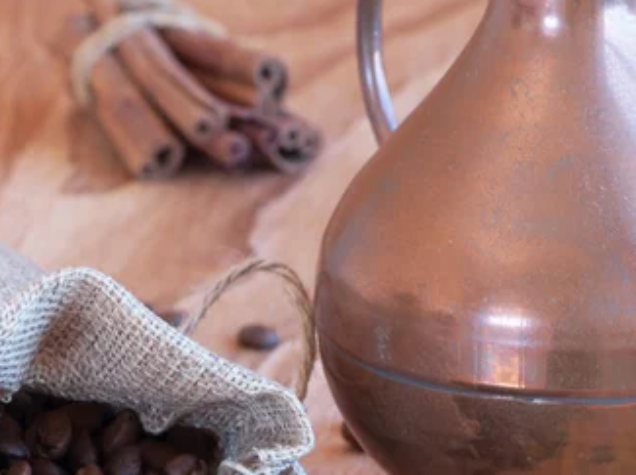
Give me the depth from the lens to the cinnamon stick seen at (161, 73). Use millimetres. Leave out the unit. 772
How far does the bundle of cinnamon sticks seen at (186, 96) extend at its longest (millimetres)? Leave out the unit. 75
